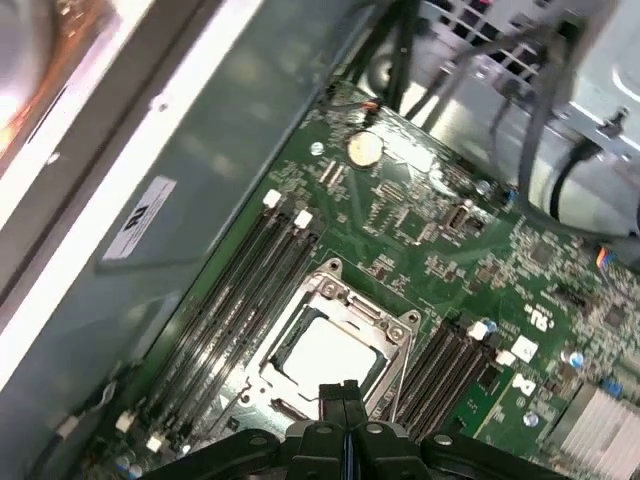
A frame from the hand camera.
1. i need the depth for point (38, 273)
8.3 centimetres
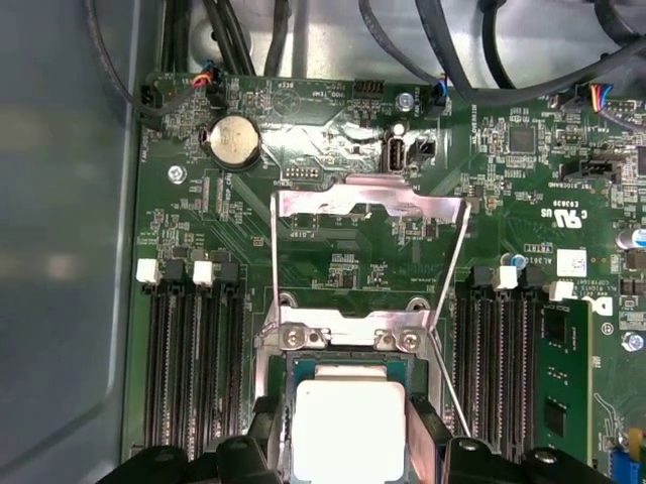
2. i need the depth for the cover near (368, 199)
16.5 centimetres
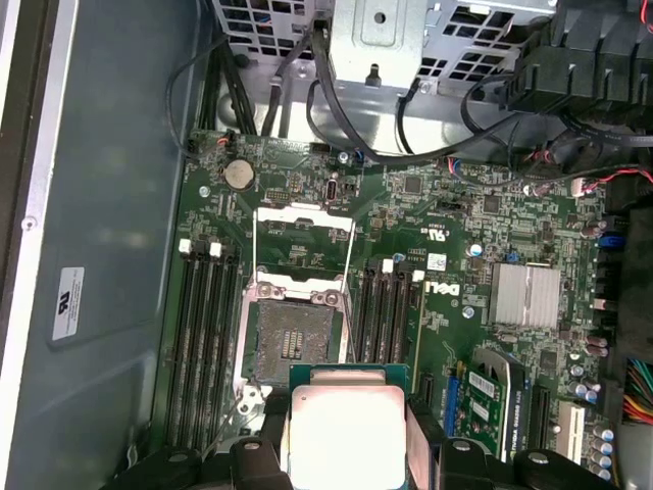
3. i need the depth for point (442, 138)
30.5 centimetres
